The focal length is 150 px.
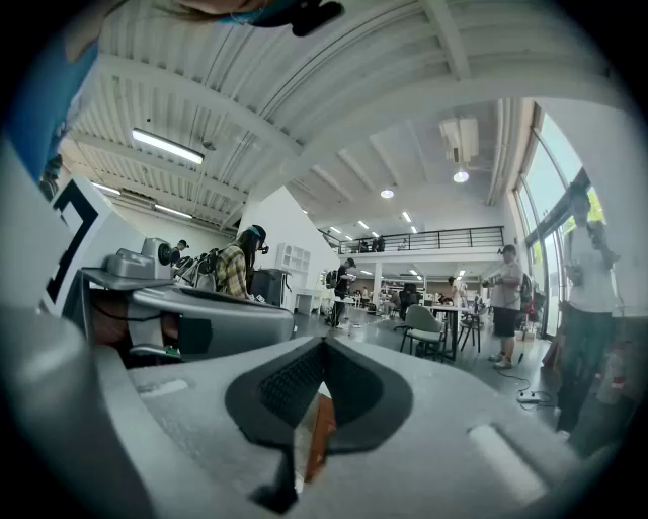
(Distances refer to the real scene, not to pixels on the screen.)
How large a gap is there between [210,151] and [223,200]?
1.728m

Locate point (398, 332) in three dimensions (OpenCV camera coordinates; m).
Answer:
(1.658, 1.675, 3.127)

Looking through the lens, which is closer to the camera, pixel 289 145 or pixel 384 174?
pixel 289 145

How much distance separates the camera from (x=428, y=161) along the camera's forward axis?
13.936ft

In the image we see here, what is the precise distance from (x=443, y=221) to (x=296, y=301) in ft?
20.584

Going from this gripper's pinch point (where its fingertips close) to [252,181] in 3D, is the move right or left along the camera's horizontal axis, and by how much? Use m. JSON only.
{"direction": "left", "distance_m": 1.368}

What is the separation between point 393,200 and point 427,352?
6.460 meters

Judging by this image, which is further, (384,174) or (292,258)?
(384,174)

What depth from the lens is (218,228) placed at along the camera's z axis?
4515mm

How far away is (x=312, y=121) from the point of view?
1.312 meters

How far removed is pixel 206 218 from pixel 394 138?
661.1 centimetres

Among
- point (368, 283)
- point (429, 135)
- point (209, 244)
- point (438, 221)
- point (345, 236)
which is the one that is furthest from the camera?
point (345, 236)

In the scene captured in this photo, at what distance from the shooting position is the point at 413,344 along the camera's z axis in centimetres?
236.6

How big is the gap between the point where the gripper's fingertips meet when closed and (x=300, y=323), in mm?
3288

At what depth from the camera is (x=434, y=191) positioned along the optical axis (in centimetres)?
527.9

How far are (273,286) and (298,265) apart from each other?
1.759 metres

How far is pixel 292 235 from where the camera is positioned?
13.746 ft

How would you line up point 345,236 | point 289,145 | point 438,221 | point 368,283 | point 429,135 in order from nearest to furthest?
point 289,145 → point 429,135 → point 438,221 → point 368,283 → point 345,236

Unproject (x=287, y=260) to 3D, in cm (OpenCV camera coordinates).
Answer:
(-104.0, -1.3, 390.8)

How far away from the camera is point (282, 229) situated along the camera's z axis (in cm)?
394.3

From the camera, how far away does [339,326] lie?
323.2 cm

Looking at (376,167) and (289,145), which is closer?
(289,145)

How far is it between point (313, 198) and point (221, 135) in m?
6.896

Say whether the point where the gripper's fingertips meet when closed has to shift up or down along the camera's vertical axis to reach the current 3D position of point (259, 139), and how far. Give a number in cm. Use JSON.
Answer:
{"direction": "up", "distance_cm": 159.3}

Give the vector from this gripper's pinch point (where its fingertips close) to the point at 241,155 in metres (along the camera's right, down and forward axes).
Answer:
(-1.243, -1.594, 1.689)

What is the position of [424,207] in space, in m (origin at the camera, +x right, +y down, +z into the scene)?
(4.159, -2.259, 5.596)

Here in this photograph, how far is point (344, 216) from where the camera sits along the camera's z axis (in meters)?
7.783
